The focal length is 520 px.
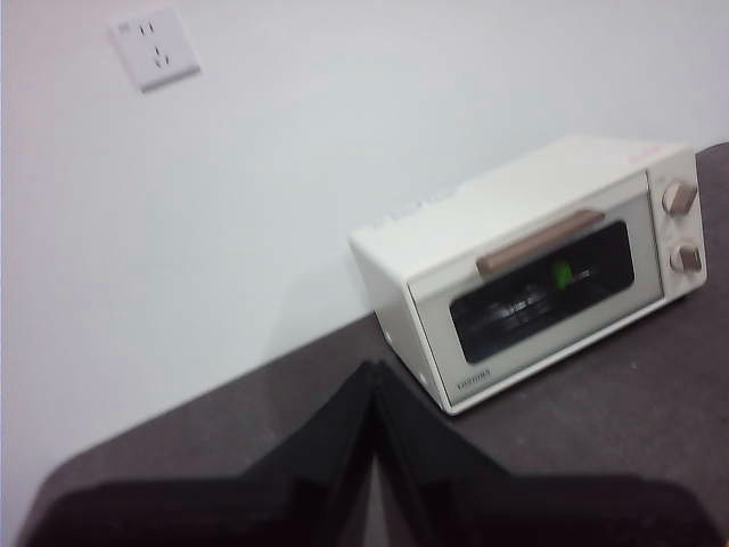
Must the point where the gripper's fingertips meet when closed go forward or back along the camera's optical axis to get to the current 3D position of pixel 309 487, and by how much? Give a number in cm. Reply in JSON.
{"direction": "back", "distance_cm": 5.9}

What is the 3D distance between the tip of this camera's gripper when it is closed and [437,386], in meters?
0.455

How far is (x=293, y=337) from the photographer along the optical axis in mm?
887

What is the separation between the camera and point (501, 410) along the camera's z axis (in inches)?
23.46

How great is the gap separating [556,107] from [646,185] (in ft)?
1.389

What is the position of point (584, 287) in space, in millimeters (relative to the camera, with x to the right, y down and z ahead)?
(240, 15, 587)

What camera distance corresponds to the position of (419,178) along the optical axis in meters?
0.880

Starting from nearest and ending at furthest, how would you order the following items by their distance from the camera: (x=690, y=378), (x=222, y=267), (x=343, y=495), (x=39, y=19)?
1. (x=343, y=495)
2. (x=690, y=378)
3. (x=39, y=19)
4. (x=222, y=267)

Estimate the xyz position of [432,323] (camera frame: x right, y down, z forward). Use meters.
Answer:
(0.061, 0.050, 0.531)

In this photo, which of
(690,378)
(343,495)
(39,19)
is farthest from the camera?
(39,19)

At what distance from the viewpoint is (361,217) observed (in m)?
0.865

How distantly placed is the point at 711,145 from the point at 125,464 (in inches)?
48.53

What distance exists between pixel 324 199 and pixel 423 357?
37.1cm

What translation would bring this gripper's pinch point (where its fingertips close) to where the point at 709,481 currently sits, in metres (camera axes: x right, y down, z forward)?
(0.283, 0.146, 0.315)

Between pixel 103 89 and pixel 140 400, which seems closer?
pixel 103 89

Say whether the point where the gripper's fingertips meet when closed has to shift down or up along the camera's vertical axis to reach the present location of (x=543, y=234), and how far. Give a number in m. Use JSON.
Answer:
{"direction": "up", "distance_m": 0.070}

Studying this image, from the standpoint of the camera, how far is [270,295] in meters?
0.852

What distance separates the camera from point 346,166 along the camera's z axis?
83.3cm

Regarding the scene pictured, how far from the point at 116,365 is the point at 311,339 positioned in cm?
30.6

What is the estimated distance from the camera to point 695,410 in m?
0.507

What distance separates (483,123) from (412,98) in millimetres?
139

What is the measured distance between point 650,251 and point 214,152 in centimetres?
59.4

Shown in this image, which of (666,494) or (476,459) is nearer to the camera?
(666,494)

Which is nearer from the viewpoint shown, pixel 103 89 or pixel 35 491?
pixel 103 89

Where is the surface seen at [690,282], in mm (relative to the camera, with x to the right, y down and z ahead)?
(379, 9, 621)

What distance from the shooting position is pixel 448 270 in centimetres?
51.5

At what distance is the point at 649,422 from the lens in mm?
513
